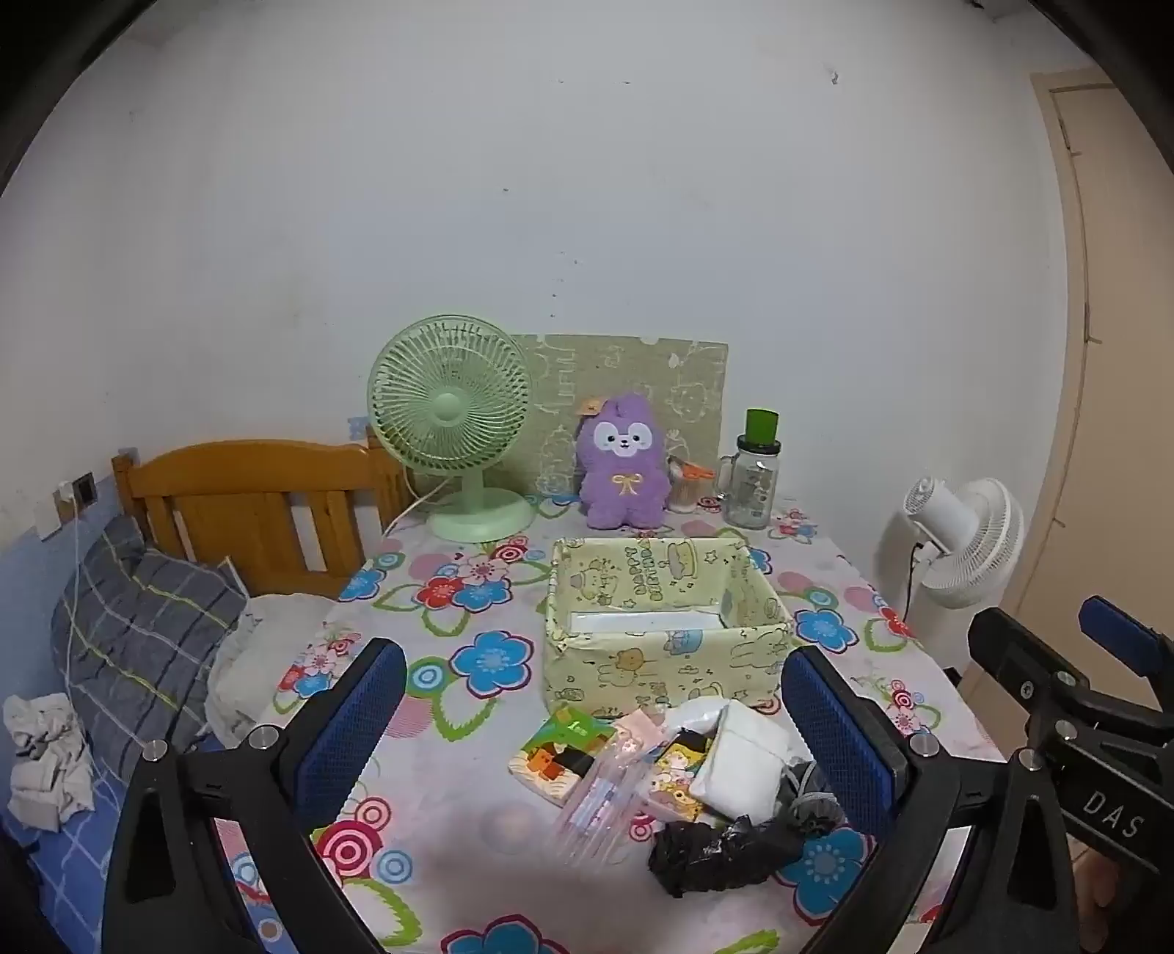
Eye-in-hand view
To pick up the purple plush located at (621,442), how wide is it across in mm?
130mm
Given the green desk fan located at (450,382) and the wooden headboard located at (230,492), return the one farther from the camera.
The wooden headboard
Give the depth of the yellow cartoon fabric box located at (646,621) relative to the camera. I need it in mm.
468mm
